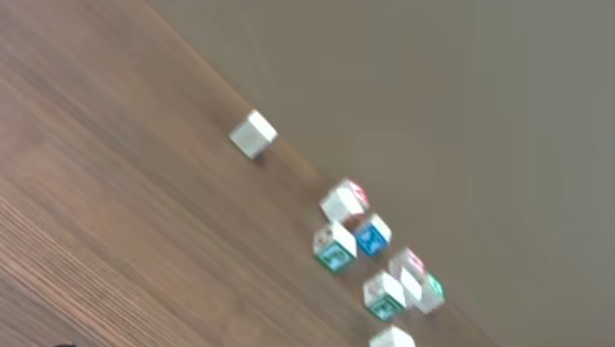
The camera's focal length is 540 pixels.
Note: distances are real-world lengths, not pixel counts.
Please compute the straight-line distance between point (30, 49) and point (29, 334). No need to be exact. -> It comes to 23 centimetres.
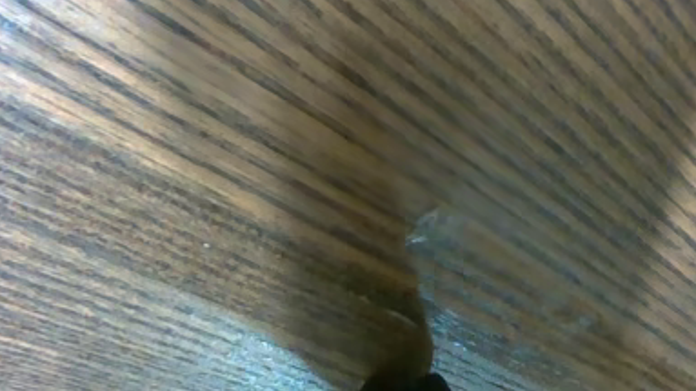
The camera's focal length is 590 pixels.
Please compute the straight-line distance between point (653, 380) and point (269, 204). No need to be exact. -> It comes to 8 centimetres.
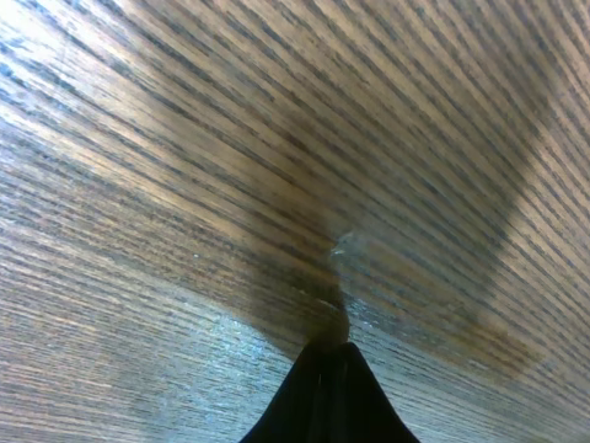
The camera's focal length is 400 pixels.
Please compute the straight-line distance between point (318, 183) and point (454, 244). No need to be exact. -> It comes to 4 centimetres.
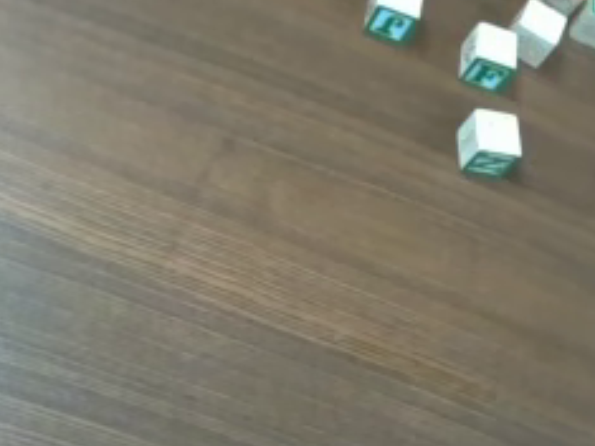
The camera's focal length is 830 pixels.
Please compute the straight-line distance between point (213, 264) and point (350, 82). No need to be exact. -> It comes to 16 centimetres.
